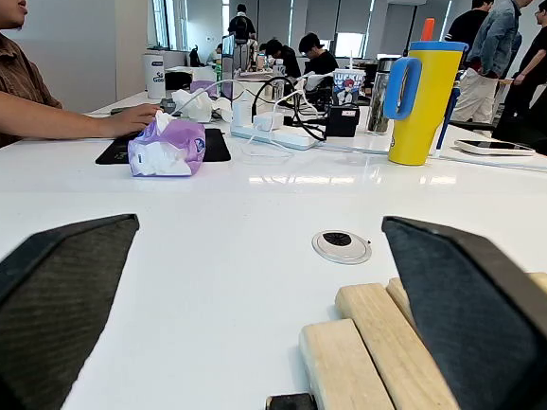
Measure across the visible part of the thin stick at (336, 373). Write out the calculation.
Physical size ≈ 3.8 cm
Endpoints: (311, 384), (371, 359)
Size in the image = sqrt((371 - 311)^2 + (384 - 359)^2) = 65 px
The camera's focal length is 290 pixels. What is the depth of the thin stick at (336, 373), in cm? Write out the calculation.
Distance from the camera = focal length * physical size / size in the image = 290 * 3.8 / 65 = 17.0 cm
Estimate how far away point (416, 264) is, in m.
0.08
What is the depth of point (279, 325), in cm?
21.1
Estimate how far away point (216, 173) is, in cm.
48.4
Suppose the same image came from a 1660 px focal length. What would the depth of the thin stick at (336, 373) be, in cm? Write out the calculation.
Distance from the camera = focal length * physical size / size in the image = 1660 * 3.8 / 65 = 97.0 cm
